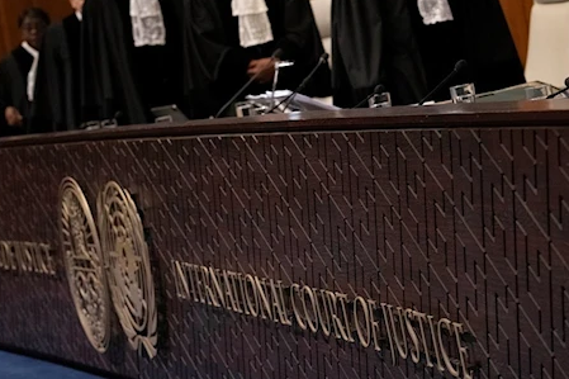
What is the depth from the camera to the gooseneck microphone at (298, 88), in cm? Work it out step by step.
Opposite edges: (265, 112), (328, 55)
Physical size parallel to the image plane ~ 28.1 cm
Size in the image = sqrt((328 - 265)**2 + (112 - 55)**2) = 85 px
Focal length ~ 1500 px
Distance = focal length * physical size / size in the image = 1500 * 28.1 / 85 = 495.9 cm
